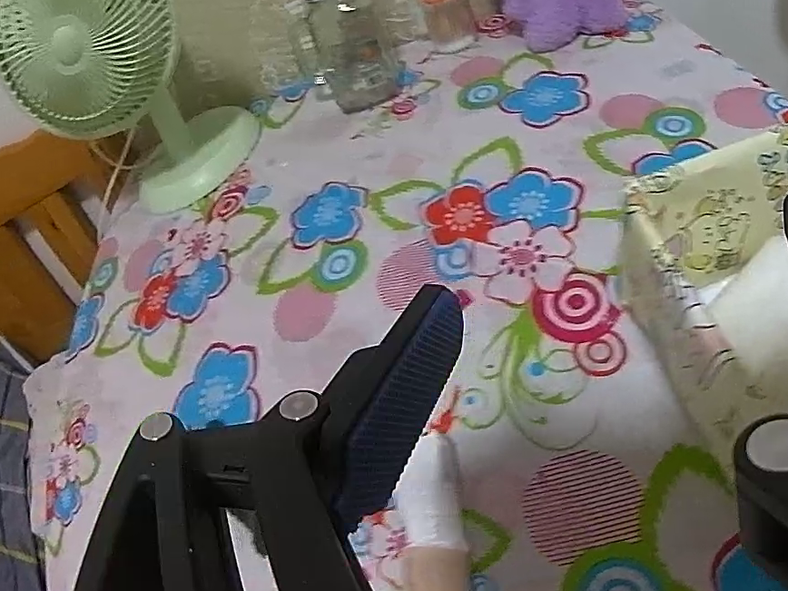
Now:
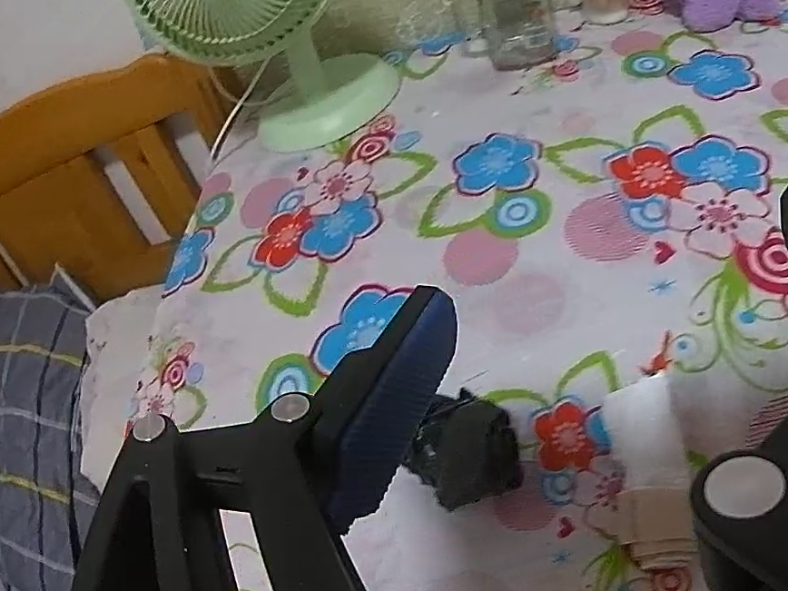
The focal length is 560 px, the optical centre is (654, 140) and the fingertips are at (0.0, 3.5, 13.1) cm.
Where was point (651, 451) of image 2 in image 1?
[431, 508]
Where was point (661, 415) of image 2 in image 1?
[434, 474]
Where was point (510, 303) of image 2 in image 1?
[323, 359]
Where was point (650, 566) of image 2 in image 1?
out of view
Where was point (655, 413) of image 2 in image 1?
[429, 472]
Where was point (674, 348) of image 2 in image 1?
[461, 403]
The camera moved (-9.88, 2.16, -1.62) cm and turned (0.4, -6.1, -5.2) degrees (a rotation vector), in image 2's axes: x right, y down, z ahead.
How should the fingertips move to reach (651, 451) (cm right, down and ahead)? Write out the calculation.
Same point in image 1: (431, 508)
Lens distortion: too large to triangulate
Estimated depth ≈ 22.7 cm
Right of the camera ≈ -0.2 cm
Down from the camera ≈ 14.2 cm
From the fingertips = (right, down, depth) - fingertips = (-0.2, 14.2, 22.7) - (0.0, 3.5, 13.1) = (-0.2, 10.7, 9.6) cm
If I closed now, would that point be between the fingertips? no
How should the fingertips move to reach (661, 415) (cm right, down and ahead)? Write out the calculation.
Same point in image 1: (434, 474)
Lens distortion: too large to triangulate
Estimated depth ≈ 24.0 cm
Right of the camera ≈ 0.3 cm
Down from the camera ≈ 12.9 cm
From the fingertips = (right, down, depth) - fingertips = (0.3, 12.9, 24.0) - (0.0, 3.5, 13.1) = (0.3, 9.4, 10.9) cm
If I closed now, would that point be between the fingertips? no
